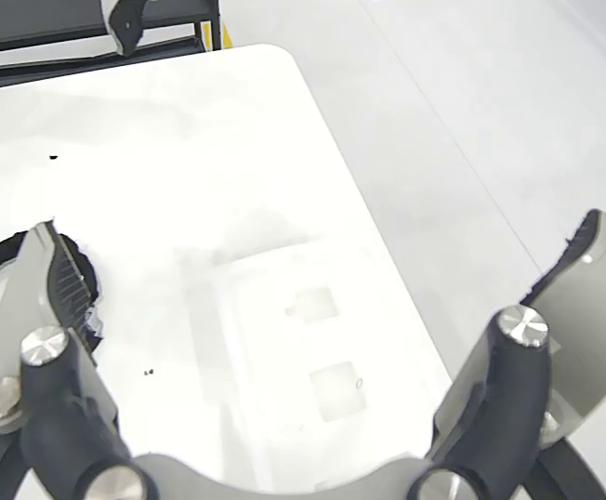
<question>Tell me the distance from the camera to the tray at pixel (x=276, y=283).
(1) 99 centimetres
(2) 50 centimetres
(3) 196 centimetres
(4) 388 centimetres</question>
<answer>2</answer>
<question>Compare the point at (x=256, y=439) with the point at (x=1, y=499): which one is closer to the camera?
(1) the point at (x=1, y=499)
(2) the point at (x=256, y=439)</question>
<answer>1</answer>
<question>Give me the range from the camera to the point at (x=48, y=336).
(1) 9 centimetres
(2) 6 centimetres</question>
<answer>1</answer>
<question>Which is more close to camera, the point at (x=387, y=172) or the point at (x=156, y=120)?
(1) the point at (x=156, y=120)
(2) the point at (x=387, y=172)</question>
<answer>1</answer>
